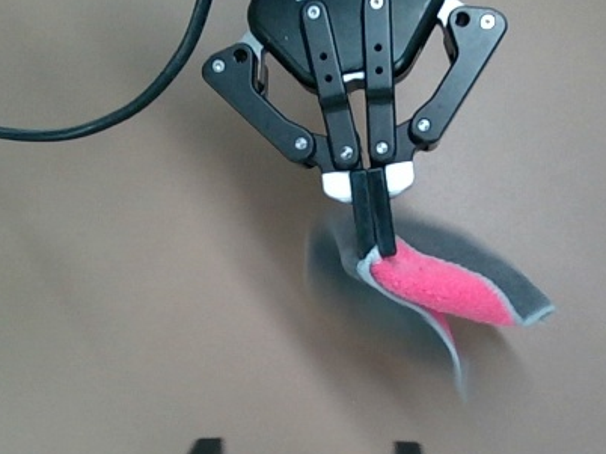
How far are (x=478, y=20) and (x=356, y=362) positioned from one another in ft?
1.197

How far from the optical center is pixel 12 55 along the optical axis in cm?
65.5

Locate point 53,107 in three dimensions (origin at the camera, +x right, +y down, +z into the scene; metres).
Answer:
(-0.258, -0.123, 0.636)

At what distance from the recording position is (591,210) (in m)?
0.529

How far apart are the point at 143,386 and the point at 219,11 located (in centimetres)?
38.8

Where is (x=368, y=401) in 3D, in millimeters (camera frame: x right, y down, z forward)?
(61, 163, 531)

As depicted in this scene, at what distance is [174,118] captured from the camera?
24.10 inches

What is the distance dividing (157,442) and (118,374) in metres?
0.076

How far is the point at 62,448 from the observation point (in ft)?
1.873

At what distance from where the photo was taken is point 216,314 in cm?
56.9

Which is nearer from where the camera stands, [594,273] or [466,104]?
[594,273]

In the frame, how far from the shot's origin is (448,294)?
32.8 centimetres

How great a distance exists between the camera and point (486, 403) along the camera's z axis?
51.4cm

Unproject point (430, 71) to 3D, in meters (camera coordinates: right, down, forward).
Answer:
(0.127, -0.153, 0.577)

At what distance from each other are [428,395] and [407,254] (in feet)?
0.867

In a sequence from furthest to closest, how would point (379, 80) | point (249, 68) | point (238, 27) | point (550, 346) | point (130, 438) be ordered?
1. point (238, 27)
2. point (130, 438)
3. point (550, 346)
4. point (249, 68)
5. point (379, 80)

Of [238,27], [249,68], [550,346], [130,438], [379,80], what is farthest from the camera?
[238,27]

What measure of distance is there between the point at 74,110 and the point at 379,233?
1.532 ft

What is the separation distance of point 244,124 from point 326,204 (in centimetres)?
11.8

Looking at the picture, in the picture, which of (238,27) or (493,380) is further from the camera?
(238,27)

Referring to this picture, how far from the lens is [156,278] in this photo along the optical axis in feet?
1.921

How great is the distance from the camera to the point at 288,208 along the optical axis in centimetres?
57.6

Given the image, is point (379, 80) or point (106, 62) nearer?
point (379, 80)
